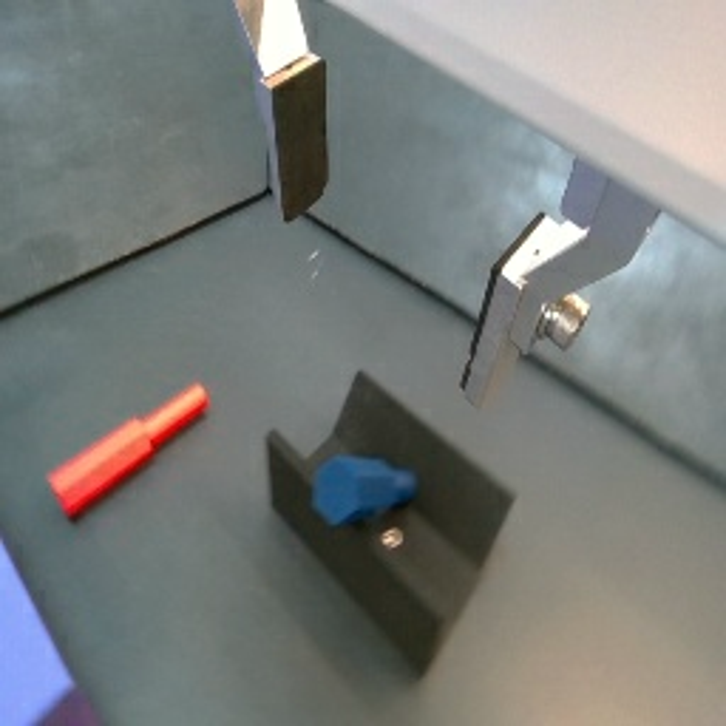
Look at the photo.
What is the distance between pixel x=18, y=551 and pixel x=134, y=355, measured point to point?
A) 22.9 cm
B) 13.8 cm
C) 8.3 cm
B) 13.8 cm
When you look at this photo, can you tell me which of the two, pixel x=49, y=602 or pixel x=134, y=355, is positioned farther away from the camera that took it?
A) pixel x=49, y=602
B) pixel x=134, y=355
B) pixel x=134, y=355
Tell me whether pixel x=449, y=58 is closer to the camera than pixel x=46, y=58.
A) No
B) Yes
B) Yes
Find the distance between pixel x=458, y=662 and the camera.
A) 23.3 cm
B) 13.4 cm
A) 23.3 cm
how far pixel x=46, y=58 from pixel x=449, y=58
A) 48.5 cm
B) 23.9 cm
A) 48.5 cm
